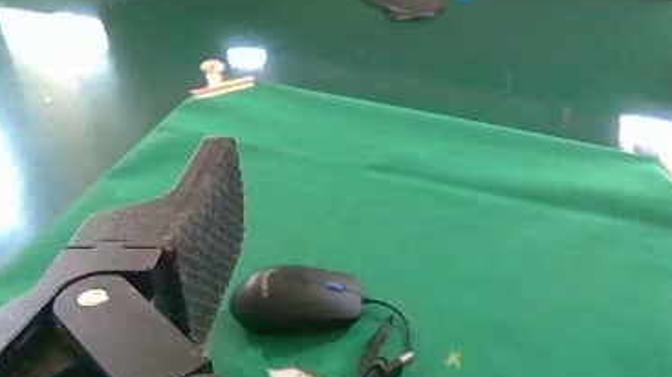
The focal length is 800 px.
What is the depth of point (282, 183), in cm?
82.1
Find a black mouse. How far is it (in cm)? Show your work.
Location: (290, 299)
Opposite edges: (295, 266), (295, 332)
Size in pixels = 332 - 266 = 66 px
Real size: about 5.3 cm
Distance = focal length * real size / size in pixels = 800 * 5.3 / 66 = 64.2 cm
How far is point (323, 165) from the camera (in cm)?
84.4
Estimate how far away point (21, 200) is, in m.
2.019
